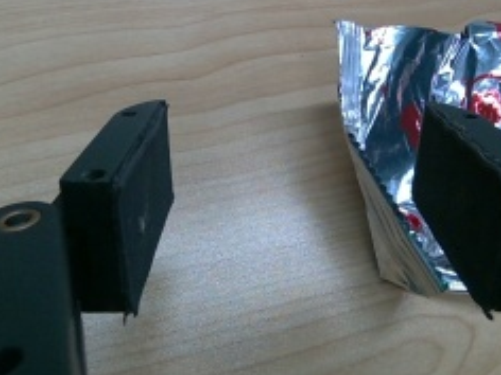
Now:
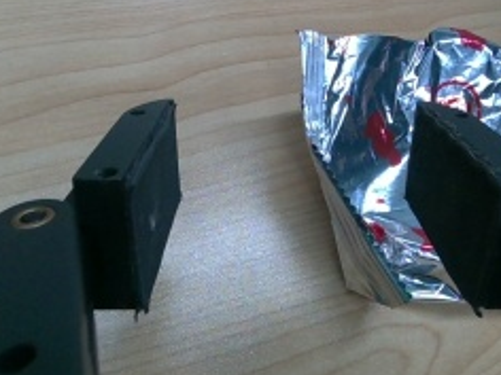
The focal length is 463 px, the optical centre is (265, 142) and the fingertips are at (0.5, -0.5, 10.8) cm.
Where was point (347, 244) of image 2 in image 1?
[382, 233]
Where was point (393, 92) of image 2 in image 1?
[428, 84]
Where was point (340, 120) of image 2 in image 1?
[376, 110]
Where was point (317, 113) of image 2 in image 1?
[353, 102]
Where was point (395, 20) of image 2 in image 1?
[429, 15]
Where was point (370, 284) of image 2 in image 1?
[405, 274]
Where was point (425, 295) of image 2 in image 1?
[460, 287]
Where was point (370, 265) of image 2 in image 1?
[406, 255]
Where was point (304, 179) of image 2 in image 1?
[339, 168]
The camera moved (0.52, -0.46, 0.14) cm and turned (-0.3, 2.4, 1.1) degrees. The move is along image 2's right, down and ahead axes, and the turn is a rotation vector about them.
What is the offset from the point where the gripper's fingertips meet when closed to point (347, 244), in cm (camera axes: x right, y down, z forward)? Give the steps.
Match in image 1: (382, 233)
Lens distortion: small
With the camera's turn undone = (382, 233) rotated by (0.3, -2.4, -1.1) degrees = (363, 228)
Shift in x = 363 − 347 = 16 px
Pixels from centre = 363 − 265 = 98 px
Depth = (focal length × move right − pixels from centre × move ahead) / shift = (463 × 0.52 − 98 × 0.14) / 16 = (240.76 − 13.72) / 16 = 227.04 / 16 = 14.2 cm
Right of the camera = (x − centre x) × depth / focal length = (347 − 265) × 14.2 / 463 = 2.5 cm
Down from the camera = (y − centre y) × depth / focal length = (244 − 142) × 14.2 / 463 = 3.1 cm
From the fingertips = (right, down, depth) − fingertips = (2.5, 3.1, 14.2) − (0.5, -0.5, 10.8) = (2.0, 3.6, 3.4) cm
Would closing now pinch that exact spot? no
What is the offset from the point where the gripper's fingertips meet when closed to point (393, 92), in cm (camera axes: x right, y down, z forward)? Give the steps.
Match in image 1: (428, 84)
Lens distortion: small
With the camera's turn undone = (428, 84) rotated by (0.3, -2.4, -1.1) degrees = (405, 79)
Shift in y = 79 − 92 = -13 px
Pixels from centre = 79 − 142 = -63 px
Depth = (focal length × move down − pixels from centre × move ahead) / shift = (463 × (-0.46) − (-63) × 0.14) / (-13) = (-212.98 − (-8.82)) / (-13) = -204.16 / (-13) = 15.7 cm
Right of the camera = (x − centre x) × depth / focal length = (393 − 265) × 15.7 / 463 = 4.3 cm
Down from the camera = (y − centre y) × depth / focal length = (92 − 142) × 15.7 / 463 = -1.7 cm
From the fingertips = (right, down, depth) − fingertips = (4.3, -1.7, 15.7) − (0.5, -0.5, 10.8) = (3.8, -1.2, 4.9) cm
Would closing now pinch that exact spot? no
